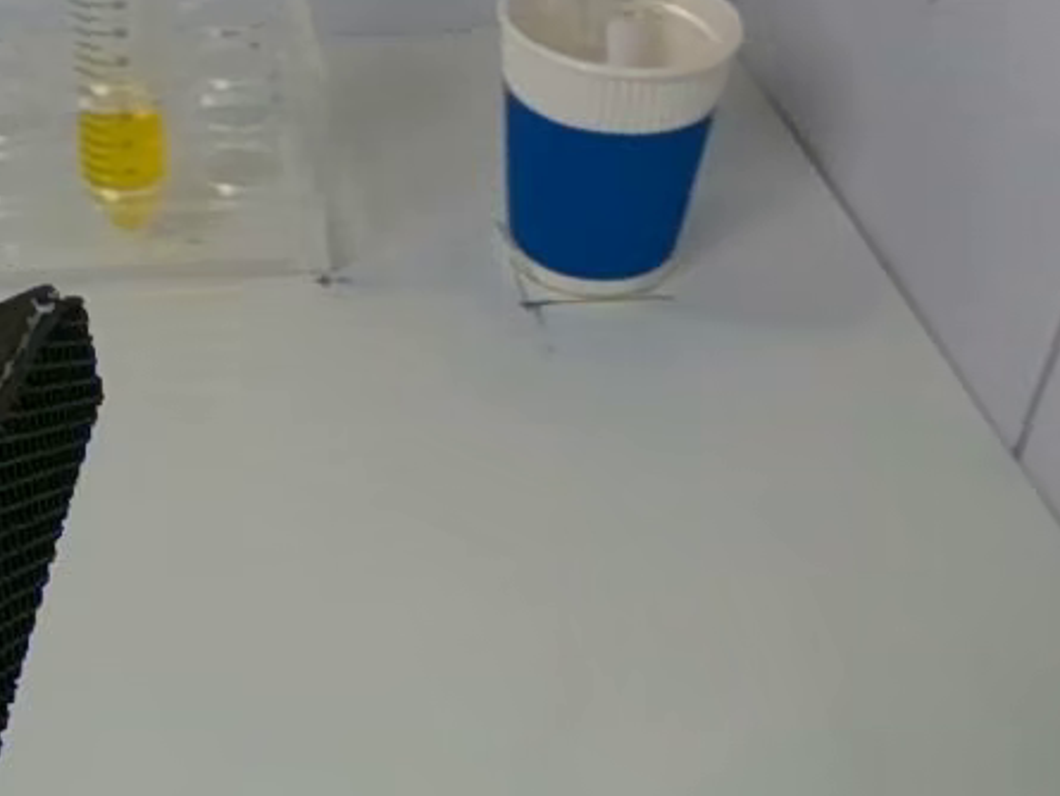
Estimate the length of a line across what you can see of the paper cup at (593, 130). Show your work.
Real size ≈ 6.3 cm
Endpoints: (505, 134), (707, 127)
Apparent size = √((707 − 505)² + (134 − 127)²) = 202 px
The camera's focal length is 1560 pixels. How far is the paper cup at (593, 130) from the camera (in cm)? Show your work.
Distance = focal length × real size / apparent size = 1560 × 6.3 / 202 = 48.7 cm
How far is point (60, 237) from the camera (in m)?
0.49
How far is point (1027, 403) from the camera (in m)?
0.47
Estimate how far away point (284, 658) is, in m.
0.39
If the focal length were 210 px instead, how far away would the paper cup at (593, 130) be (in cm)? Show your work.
Distance = focal length × real size / apparent size = 210 × 6.3 / 202 = 6.5 cm
